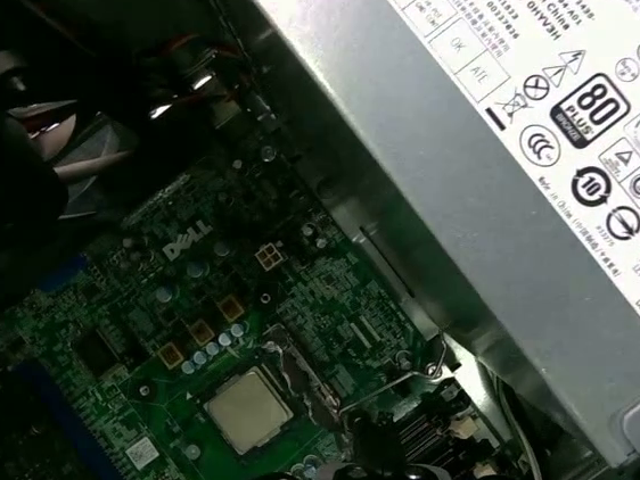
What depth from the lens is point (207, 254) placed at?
0.721 feet

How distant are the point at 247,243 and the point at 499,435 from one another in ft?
0.503

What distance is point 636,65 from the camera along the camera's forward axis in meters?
0.075

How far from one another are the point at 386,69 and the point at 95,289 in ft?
0.640

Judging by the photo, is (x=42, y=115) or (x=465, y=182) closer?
(x=465, y=182)

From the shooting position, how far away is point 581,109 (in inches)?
2.98

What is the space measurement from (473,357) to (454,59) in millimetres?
177

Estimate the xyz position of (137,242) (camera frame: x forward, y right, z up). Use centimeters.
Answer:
(22.2, -8.9, -0.1)

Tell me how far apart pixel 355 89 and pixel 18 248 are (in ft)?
0.465

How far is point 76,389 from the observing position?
0.726 ft

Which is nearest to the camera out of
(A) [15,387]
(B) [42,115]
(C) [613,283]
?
(C) [613,283]

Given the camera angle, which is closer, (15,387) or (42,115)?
(42,115)

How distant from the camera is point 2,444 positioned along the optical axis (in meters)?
0.180

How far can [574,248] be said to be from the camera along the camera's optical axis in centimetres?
7.5

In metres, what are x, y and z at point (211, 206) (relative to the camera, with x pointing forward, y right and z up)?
(0.221, -0.053, 0.016)

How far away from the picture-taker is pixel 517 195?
0.076m

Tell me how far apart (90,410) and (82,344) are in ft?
0.107

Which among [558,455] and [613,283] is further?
[558,455]

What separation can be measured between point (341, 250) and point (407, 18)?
14.7 cm

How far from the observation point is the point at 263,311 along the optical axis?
21.7 centimetres

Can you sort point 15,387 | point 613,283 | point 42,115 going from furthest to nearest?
point 15,387, point 42,115, point 613,283

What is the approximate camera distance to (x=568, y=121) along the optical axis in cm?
7.6

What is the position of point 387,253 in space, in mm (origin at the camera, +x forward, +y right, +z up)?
(213, 32, -6)
